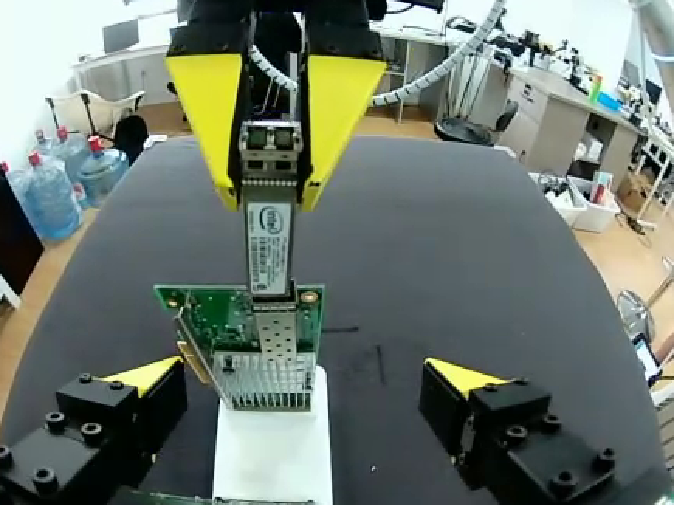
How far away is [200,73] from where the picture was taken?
9.2 cm

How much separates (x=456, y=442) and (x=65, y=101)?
2199mm

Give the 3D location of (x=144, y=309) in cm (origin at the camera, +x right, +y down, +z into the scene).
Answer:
(-18.0, 5.5, 26.7)

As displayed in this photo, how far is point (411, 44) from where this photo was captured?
215.0cm

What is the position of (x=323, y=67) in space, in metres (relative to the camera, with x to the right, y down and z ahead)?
(-0.003, -0.063, 0.099)

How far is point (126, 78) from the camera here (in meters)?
2.301

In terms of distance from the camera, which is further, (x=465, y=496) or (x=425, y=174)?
(x=425, y=174)

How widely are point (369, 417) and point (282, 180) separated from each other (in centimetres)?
20.0

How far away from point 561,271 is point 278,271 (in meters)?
0.393

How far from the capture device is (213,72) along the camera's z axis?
93mm

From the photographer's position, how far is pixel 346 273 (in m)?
0.323

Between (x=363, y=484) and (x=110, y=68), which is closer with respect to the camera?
(x=363, y=484)

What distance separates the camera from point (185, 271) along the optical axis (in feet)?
0.997

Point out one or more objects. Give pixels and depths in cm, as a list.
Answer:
- white stand [271, 468]: 18.2 cm

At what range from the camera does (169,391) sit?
0.286ft

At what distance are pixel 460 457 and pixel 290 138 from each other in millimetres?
103

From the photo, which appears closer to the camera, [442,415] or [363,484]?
[442,415]

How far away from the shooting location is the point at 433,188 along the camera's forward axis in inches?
17.50
